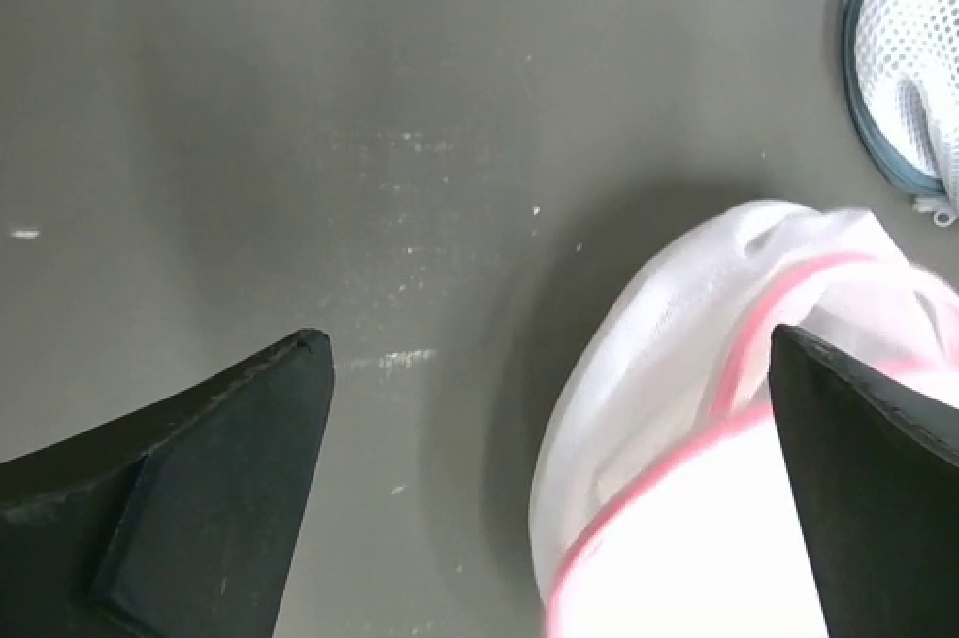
range to the laundry bag near 676,586 from gripper tips: 0.11 meters.
